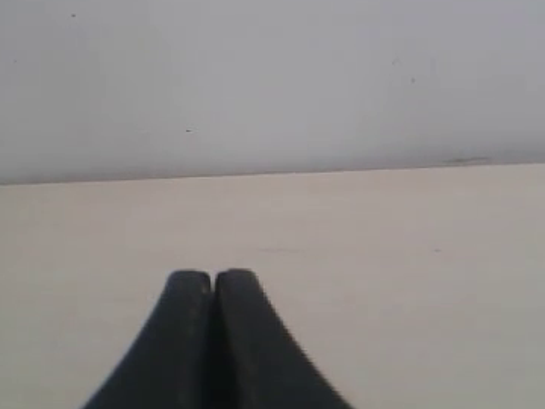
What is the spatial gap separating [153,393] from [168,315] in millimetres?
18

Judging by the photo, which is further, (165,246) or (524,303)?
(165,246)

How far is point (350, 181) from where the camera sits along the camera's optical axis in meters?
0.693

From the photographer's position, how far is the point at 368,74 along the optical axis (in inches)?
26.70

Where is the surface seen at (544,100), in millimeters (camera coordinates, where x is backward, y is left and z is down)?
(-690, -242, -94)

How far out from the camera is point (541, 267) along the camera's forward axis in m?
0.557

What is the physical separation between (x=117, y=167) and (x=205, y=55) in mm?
151

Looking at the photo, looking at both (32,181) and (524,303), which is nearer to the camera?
(524,303)

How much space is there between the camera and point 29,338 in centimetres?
51.2

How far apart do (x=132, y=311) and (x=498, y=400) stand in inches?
9.53

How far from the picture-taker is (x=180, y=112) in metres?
0.703

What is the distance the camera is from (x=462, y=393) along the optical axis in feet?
1.477

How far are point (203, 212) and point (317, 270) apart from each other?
0.450ft

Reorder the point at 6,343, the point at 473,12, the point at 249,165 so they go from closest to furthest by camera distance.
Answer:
the point at 6,343 < the point at 473,12 < the point at 249,165

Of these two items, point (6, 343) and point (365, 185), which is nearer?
point (6, 343)

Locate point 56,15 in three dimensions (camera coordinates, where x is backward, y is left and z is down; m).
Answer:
(-0.655, 0.196, -0.171)

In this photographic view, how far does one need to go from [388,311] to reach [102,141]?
0.343 metres

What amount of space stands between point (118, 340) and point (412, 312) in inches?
7.69

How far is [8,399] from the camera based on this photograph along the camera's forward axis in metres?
0.462

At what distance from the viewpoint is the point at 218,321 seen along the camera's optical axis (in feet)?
0.330

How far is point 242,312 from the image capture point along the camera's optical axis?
10.2cm

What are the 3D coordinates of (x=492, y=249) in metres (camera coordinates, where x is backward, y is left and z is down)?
(-0.580, -0.162, 0.031)

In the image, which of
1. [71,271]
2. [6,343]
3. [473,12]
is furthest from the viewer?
[473,12]
